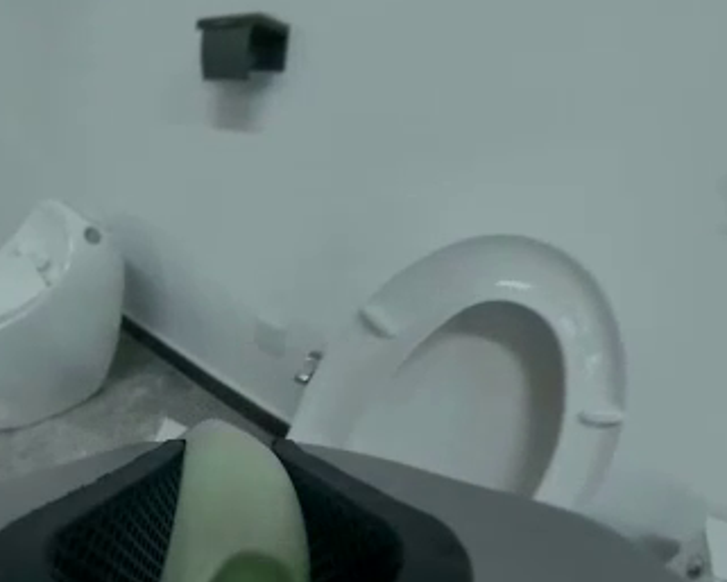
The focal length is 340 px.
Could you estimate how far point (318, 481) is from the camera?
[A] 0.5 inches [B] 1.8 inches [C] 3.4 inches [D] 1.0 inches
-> C
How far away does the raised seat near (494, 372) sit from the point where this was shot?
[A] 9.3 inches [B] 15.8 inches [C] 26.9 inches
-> B
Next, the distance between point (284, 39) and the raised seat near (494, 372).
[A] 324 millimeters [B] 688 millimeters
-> B
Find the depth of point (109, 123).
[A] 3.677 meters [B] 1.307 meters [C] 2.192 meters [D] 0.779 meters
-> D
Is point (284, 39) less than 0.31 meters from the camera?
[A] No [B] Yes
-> A
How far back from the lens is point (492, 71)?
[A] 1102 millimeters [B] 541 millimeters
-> B
